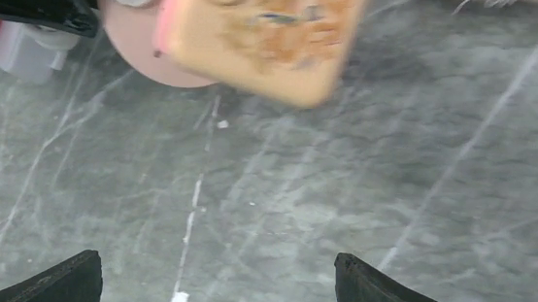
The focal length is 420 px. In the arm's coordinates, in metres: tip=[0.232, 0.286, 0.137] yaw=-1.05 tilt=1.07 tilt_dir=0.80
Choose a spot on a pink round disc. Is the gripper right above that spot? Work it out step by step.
Pink round disc: at (129, 22)
Going straight down, the gripper lands at: (316, 262)
Offset right in the image ≈ -0.080 m
Offset up in the image ≈ 0.134 m
Image right, in the arm's axes = (cos(yaw), sin(yaw)) = (cos(-1.05), sin(-1.05)) = (0.498, -0.867)
Image up, in the arm's axes = (-sin(yaw), cos(yaw)) = (0.867, 0.498)
Move = offset right × image right + offset up × image up = -0.080 × (0.498, -0.867) + 0.134 × (0.867, 0.498) = (0.076, 0.136) m
New position = tip + move = (0.232, 0.286) + (0.076, 0.136) = (0.308, 0.422) m
Distance to move = √(0.076² + 0.136²) = 0.156 m
Lined up (within 0.02 m)? 0.156 ≥ 0.02, so no
